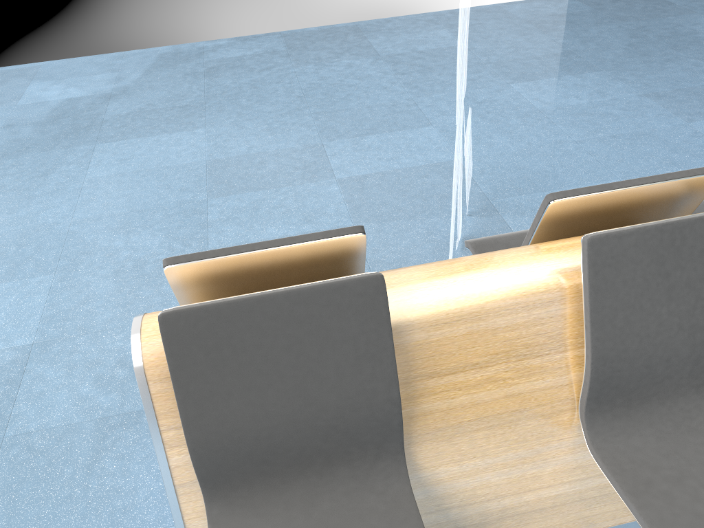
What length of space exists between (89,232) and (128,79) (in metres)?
2.38

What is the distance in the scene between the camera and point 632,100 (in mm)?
4105

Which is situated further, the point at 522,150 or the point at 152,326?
the point at 522,150

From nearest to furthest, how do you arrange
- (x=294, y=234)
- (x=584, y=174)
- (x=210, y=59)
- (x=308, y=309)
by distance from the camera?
(x=308, y=309) → (x=294, y=234) → (x=584, y=174) → (x=210, y=59)

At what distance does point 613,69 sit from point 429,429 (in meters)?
3.97

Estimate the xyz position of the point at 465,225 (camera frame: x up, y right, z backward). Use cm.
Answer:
(19, 57, -305)

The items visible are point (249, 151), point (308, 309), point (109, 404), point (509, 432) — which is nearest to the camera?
point (308, 309)

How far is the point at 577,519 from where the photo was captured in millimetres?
1687

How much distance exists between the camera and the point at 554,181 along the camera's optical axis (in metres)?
3.33

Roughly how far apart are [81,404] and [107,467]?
336 mm

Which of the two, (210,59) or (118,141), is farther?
(210,59)

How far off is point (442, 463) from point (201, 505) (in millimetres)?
607

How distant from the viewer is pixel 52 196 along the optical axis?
358cm

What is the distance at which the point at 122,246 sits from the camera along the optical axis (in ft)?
10.2

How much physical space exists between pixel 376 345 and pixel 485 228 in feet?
5.87

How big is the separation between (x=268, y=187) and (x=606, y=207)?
222cm

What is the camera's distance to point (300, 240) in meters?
1.46

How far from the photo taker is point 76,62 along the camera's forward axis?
558cm

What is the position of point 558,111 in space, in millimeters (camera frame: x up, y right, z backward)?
(1008, 1368, -4036)

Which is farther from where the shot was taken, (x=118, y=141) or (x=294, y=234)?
(x=118, y=141)

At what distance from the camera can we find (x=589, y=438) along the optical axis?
1548mm

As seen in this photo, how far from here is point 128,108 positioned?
459 centimetres

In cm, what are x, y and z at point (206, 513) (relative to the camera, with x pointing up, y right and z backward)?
(-59, -34, -144)
